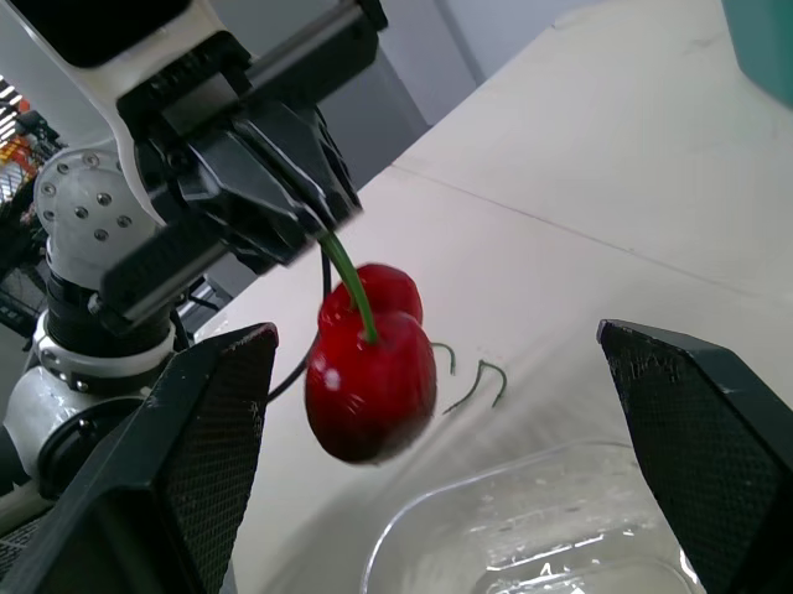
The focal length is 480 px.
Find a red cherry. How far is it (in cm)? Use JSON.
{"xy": [369, 392], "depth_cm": 9.6}
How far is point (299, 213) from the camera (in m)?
0.10
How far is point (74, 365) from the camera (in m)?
0.24
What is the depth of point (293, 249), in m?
0.10
